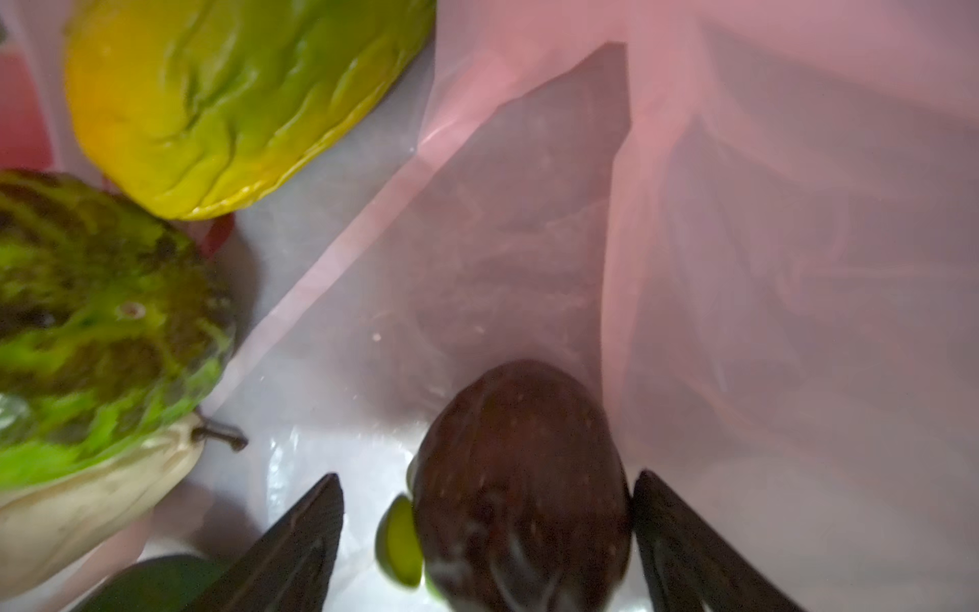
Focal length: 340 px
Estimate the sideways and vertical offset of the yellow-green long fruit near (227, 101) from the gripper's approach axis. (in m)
Left 0.057 metres, then up 0.090 metres
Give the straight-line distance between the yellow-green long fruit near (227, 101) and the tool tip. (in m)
0.110 metres
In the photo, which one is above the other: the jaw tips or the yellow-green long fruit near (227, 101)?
The yellow-green long fruit near (227, 101)
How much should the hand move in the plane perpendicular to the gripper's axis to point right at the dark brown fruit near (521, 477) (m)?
Right 0.009 metres, then up 0.021 metres
